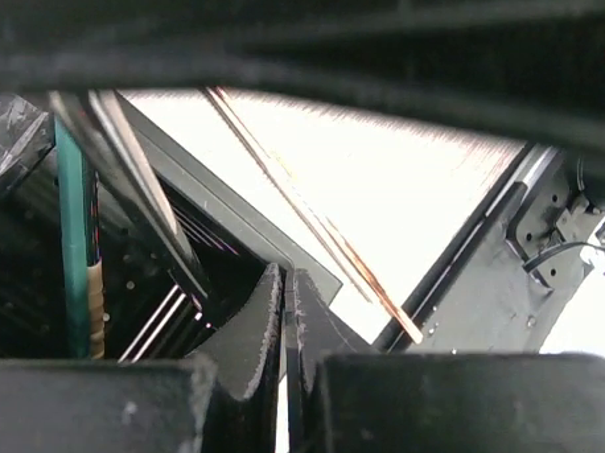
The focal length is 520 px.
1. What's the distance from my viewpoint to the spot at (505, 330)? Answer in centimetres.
38.5 centimetres
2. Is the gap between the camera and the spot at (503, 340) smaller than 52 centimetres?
yes
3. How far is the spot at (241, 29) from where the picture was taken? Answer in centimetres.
3.3 centimetres
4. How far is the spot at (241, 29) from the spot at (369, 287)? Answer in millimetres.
301 millimetres
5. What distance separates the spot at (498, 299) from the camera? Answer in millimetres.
381 millimetres
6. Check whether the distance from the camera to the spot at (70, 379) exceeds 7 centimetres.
no
